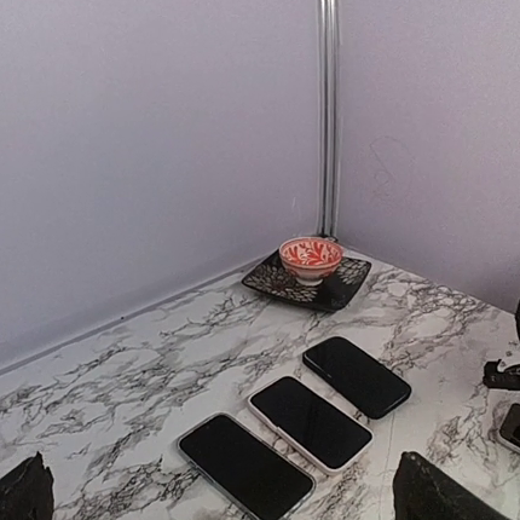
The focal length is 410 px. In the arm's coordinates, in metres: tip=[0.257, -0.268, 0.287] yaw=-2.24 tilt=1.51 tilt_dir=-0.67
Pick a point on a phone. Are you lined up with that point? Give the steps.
Phone: pixel (370, 386)
Where the gripper would land if it went straight down: below the picture
Gap right in the picture: about 0.179 m
Gap up in the picture: about 0.299 m
Picture right, in the arm's axes = (cos(yaw), sin(yaw)) = (cos(-2.24), sin(-2.24)) = (-0.620, -0.784)
Picture up, in the arm's axes = (-sin(yaw), cos(yaw)) = (0.784, -0.620)
Move = gap right * picture right + gap up * picture up = 0.179 * (-0.620, -0.784) + 0.299 * (0.784, -0.620) = (0.123, -0.326) m
New position = tip + move = (0.257, -0.268) + (0.123, -0.326) = (0.380, -0.594) m
Distance to move = sqrt(0.123^2 + (-0.326)^2) = 0.348 m
Lined up (within 0.02 m)? 0.348 >= 0.02, so no
